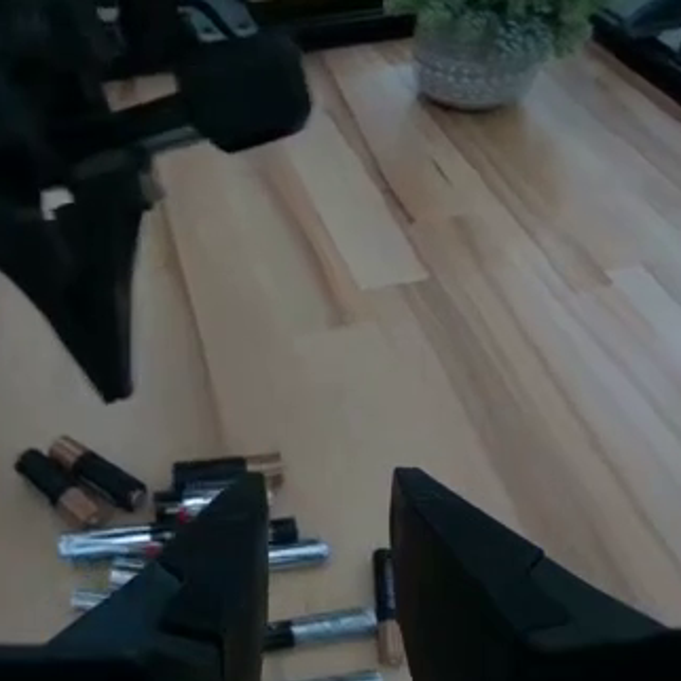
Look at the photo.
Question: If the Duracell battery at x=39, y=468 and the black-and-copper battery at x=189, y=472 were accidentally swapped, on which side of the black-and-copper battery at x=189, y=472 would the Duracell battery at x=39, y=468 then be, left or right?
1) right 2) left
Answer: 1) right

Question: Would light from a torch held at the black-and-copper battery at x=189, y=472 have to travel left or right across the picture to reach the Duracell battery at x=39, y=468?
1) left 2) right
Answer: 1) left

